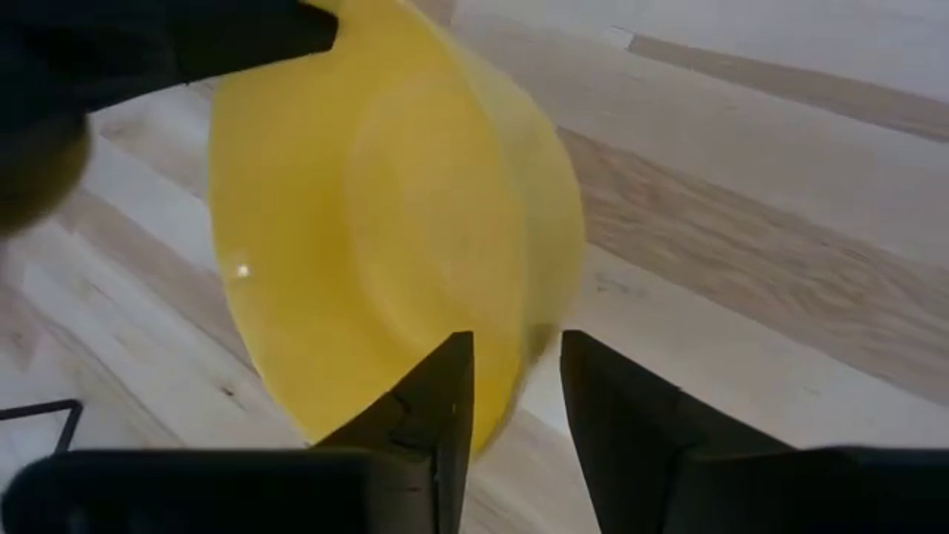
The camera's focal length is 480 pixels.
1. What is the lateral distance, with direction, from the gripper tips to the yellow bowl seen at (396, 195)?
It's 1.4 inches left.
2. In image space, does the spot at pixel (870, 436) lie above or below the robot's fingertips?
In the image, the spot at pixel (870, 436) is below the robot's fingertips.
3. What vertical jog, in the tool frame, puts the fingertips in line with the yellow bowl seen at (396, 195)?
Go 1.0 inches up.
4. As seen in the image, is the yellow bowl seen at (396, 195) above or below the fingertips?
The yellow bowl seen at (396, 195) appears above the fingertips in the image.
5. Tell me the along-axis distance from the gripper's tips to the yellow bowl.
2.3 inches or so.
